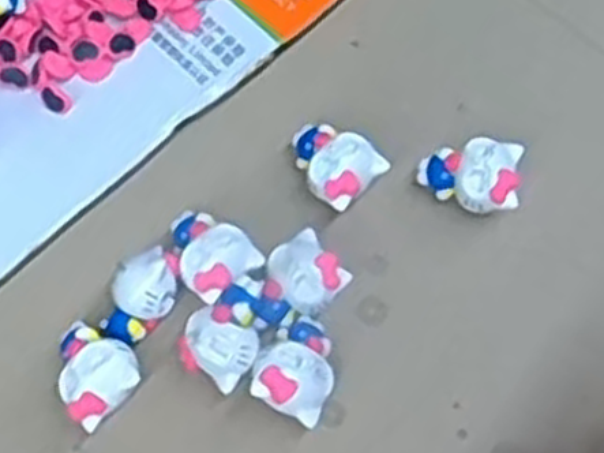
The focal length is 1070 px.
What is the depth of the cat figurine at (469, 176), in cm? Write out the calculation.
Edges: (414, 177), (521, 177)
Physical span: about 3.8 cm
Span in pixels = 521 - 414 = 107 px
Depth = focal length * physical span / span in pixels = 1070 * 3.8 / 107 = 38.0 cm
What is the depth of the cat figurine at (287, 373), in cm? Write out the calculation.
Edges: (320, 324), (272, 410)
Physical span: about 3.2 cm
Span in pixels = sqrt((320 - 272)^2 + (410 - 324)^2) = 98 px
Depth = focal length * physical span / span in pixels = 1070 * 3.2 / 98 = 34.9 cm
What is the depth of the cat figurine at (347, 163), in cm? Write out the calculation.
Edges: (303, 127), (363, 194)
Physical span: about 3.2 cm
Span in pixels = sqrt((363 - 303)^2 + (194 - 127)^2) = 90 px
Depth = focal length * physical span / span in pixels = 1070 * 3.2 / 90 = 38.0 cm
